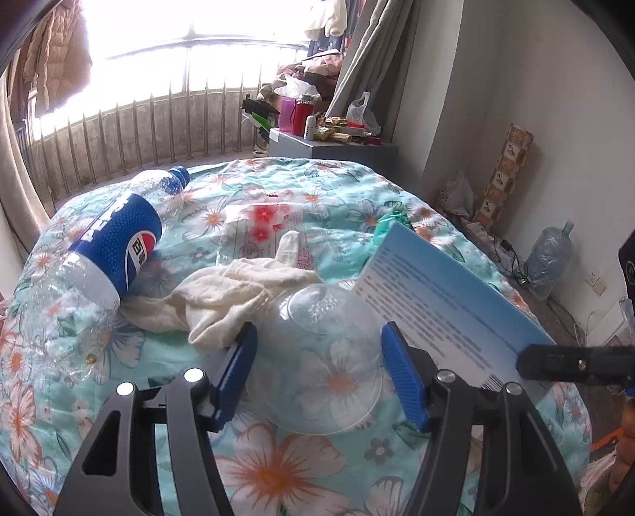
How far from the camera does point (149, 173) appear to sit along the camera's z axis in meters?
0.19

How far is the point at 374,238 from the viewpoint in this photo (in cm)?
20.7

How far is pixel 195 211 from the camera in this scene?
0.786 ft

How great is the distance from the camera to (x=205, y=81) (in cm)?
144.9

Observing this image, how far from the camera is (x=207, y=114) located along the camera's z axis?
1642mm

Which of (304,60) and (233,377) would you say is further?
(304,60)

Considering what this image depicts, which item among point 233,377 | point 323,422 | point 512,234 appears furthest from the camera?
point 512,234

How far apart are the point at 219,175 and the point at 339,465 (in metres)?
0.34

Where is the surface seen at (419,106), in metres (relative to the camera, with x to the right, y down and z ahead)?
(0.547, -0.823, 1.072)

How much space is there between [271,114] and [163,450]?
166.8cm

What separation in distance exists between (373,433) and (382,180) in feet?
1.19

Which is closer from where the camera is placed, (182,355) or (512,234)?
(182,355)

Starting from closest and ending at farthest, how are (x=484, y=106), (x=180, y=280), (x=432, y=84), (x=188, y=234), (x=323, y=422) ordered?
1. (x=323, y=422)
2. (x=180, y=280)
3. (x=188, y=234)
4. (x=432, y=84)
5. (x=484, y=106)

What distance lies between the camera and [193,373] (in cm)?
7.1

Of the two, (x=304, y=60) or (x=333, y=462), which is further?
(x=304, y=60)

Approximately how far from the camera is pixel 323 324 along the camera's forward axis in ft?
0.43

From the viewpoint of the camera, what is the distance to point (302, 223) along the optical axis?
0.25m

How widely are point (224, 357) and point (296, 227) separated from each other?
0.563ft

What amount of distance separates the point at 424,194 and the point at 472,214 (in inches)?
15.53

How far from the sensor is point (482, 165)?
4.411ft

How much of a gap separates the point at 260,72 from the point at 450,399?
2.31m

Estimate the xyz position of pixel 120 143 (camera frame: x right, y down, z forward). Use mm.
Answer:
(-1547, -928, 1333)

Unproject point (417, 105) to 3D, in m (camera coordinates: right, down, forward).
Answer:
(0.541, -0.836, 1.081)
